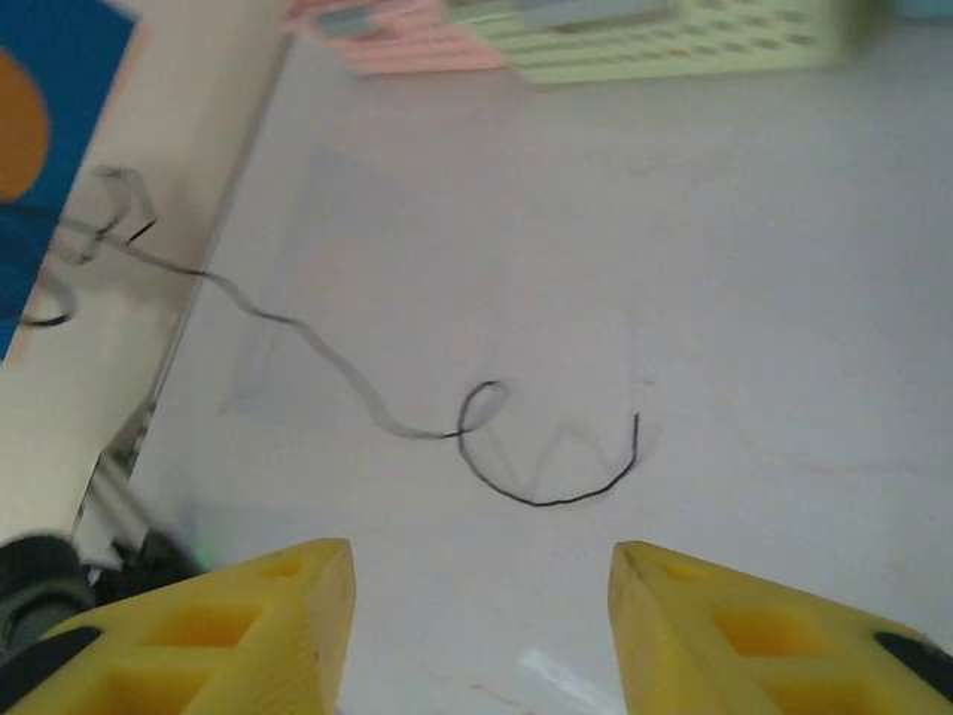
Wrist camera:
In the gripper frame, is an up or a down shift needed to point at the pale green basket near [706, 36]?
Up.

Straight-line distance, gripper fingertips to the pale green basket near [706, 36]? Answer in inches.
Around 10.8 in.

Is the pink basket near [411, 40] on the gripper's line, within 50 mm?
No.

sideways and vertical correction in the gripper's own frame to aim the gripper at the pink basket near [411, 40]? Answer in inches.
2.0 in to the left; 3.4 in up.

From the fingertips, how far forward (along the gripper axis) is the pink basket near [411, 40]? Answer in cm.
Around 40.3 cm.

